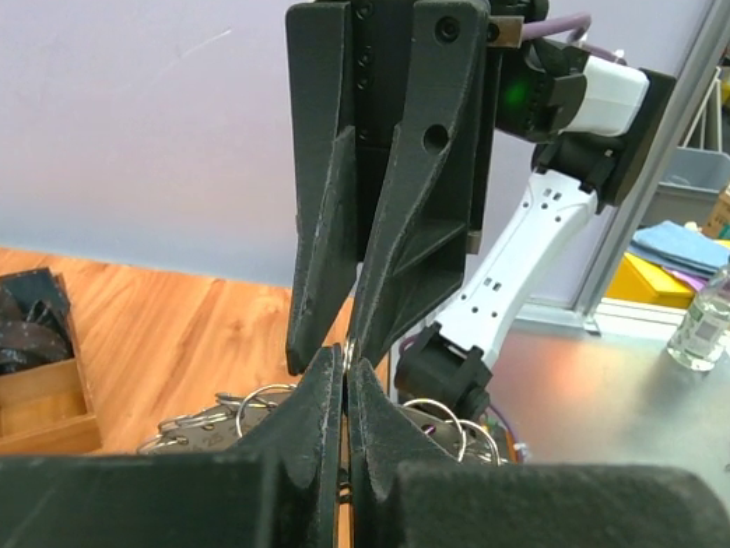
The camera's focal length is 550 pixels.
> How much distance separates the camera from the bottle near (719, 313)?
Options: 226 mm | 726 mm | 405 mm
726 mm
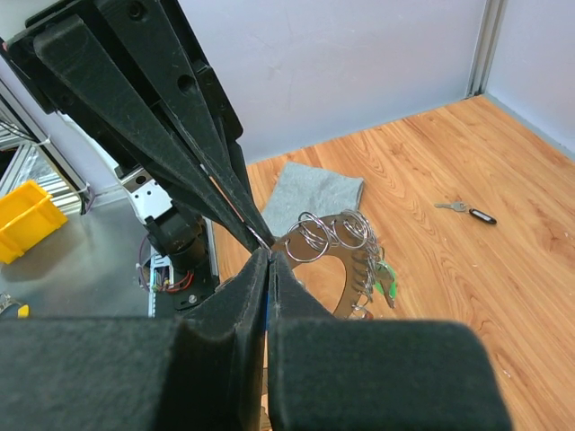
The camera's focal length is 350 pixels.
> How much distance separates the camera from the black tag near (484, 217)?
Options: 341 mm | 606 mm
606 mm
